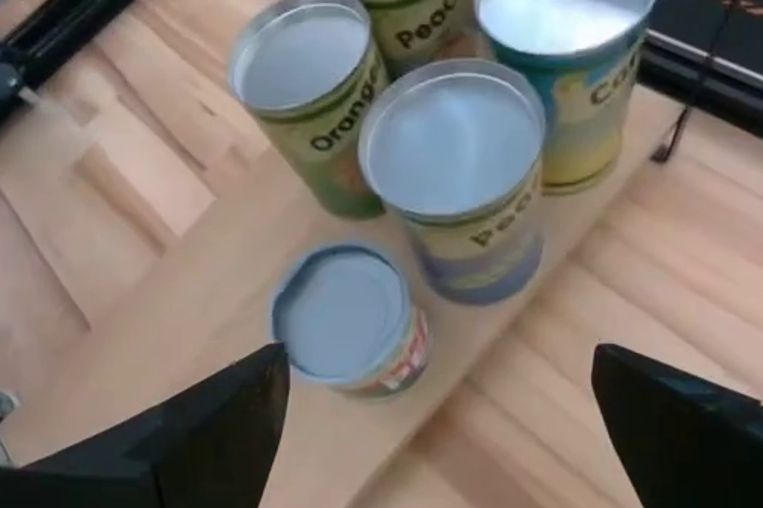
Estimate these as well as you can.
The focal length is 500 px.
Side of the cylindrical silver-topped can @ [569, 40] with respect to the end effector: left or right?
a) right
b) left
a)

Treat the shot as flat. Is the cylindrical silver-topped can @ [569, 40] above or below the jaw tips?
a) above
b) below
a)

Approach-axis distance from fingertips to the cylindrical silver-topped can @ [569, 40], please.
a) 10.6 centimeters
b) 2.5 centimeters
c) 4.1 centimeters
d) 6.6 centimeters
a)

